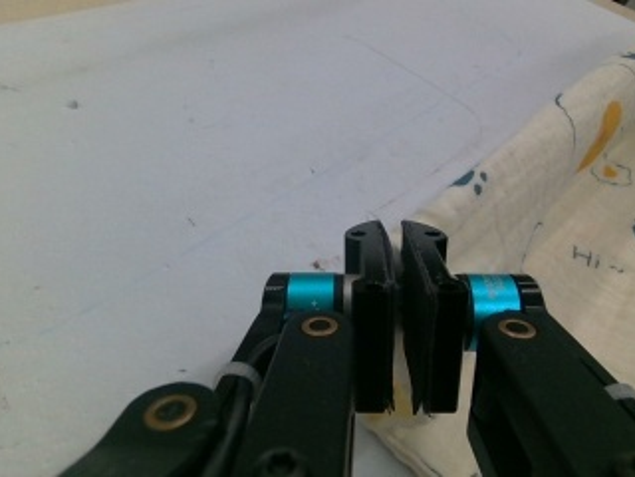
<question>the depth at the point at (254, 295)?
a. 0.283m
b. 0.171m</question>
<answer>b. 0.171m</answer>
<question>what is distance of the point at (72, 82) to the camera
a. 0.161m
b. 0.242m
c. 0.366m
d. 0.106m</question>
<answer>b. 0.242m</answer>
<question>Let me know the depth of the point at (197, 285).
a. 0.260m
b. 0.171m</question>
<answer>b. 0.171m</answer>
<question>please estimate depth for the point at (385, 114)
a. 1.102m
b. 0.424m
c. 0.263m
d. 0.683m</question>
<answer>c. 0.263m</answer>
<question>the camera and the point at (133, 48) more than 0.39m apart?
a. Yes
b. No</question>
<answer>b. No</answer>
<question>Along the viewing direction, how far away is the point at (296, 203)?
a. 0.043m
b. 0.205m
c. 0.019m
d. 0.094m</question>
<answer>b. 0.205m</answer>
